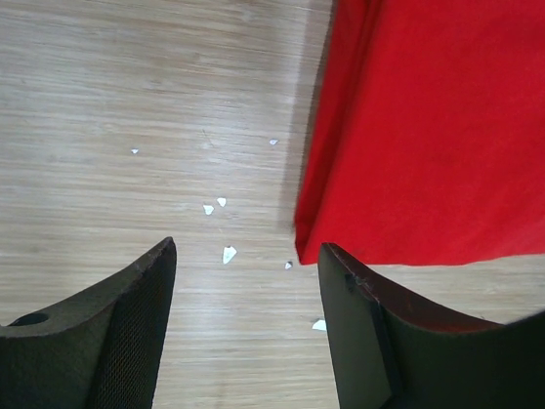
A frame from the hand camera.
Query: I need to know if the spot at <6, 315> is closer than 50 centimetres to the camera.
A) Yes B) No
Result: A
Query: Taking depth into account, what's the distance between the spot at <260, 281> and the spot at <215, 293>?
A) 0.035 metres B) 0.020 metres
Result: A
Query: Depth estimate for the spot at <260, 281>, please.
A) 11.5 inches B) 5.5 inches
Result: A
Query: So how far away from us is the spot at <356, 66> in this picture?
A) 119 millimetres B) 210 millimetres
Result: B
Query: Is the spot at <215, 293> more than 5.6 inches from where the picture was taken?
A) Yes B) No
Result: A
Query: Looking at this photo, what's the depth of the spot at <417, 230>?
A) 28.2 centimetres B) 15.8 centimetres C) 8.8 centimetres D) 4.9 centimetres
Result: A
